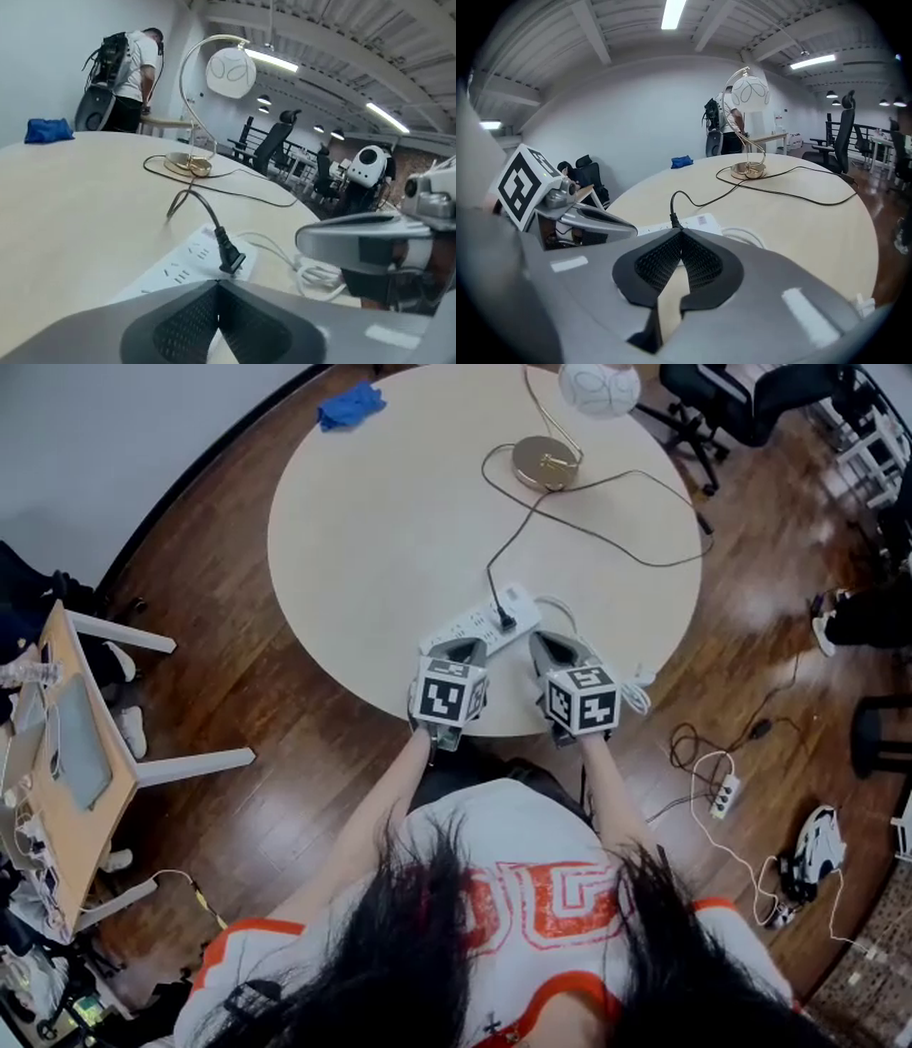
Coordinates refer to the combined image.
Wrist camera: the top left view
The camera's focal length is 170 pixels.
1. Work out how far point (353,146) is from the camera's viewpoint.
Its depth is about 418.3 cm.
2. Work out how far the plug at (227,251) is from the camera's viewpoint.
Its depth is about 15.1 cm.
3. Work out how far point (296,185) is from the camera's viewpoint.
Its depth is about 378.2 cm.
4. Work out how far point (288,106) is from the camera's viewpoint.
Its depth is about 424.9 cm.
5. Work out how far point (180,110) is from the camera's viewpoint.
Its depth is about 271.9 cm.
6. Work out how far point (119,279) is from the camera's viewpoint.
Its depth is about 13.1 cm.
